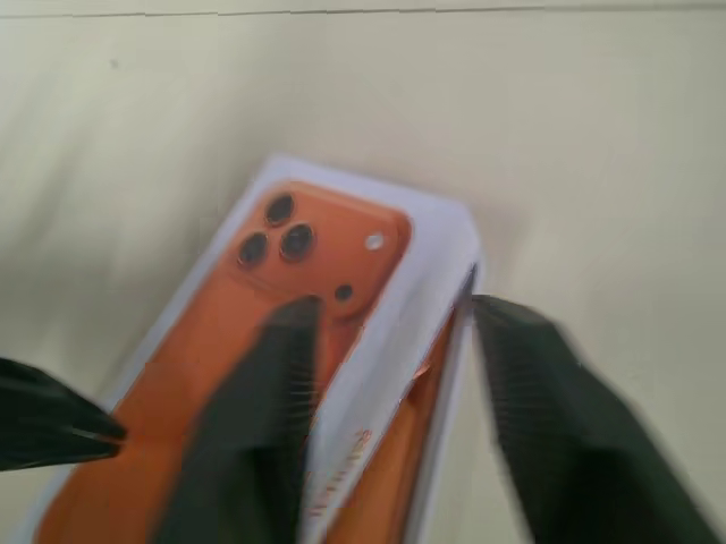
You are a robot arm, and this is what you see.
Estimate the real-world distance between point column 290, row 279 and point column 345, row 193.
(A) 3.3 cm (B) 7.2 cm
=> A
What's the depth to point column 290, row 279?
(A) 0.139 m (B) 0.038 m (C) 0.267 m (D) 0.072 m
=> A
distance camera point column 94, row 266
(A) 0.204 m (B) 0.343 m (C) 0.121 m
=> A
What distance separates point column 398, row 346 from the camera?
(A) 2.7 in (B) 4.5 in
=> B
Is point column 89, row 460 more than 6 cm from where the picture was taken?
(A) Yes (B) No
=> A
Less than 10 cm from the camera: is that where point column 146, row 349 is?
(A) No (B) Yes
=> A
